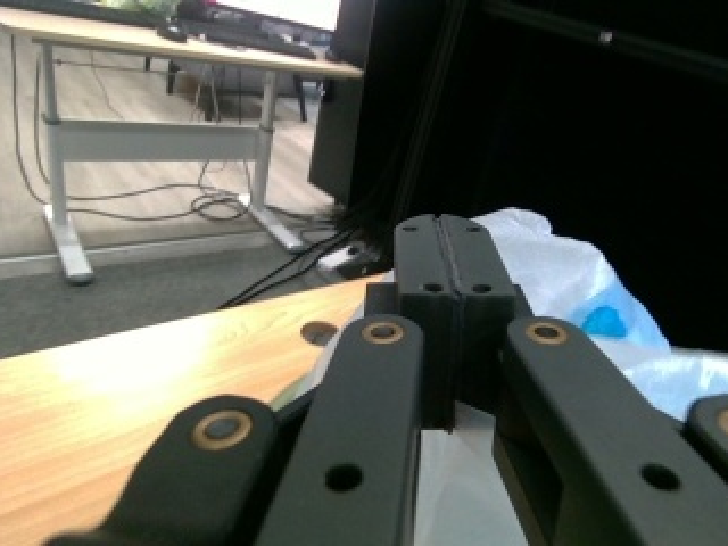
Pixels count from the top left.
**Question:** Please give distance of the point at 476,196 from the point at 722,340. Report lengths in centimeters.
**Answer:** About 83.6 cm.

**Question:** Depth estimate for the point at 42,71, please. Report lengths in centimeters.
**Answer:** The camera is 152.3 cm from the point at 42,71.

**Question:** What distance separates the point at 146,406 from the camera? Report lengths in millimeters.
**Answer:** Estimated at 457 mm.

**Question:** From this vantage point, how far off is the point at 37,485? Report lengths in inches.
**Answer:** Close to 14.9 in.

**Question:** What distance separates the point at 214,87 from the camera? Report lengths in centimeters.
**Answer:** I'd estimate 297.8 cm.

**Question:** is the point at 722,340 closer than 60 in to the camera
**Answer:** Yes

